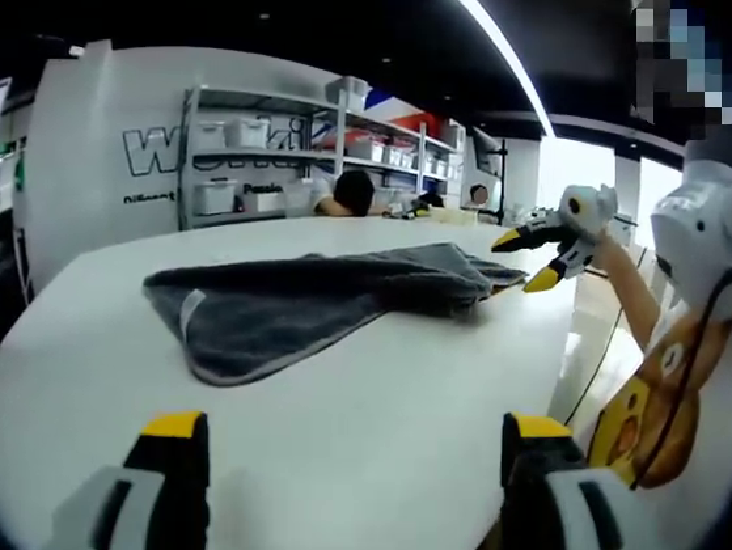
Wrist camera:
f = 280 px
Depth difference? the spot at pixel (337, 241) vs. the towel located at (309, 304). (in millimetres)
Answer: About 475 mm.
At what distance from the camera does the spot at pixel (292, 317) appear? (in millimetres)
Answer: About 292 mm.
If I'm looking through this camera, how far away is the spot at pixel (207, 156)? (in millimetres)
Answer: About 2099 mm.
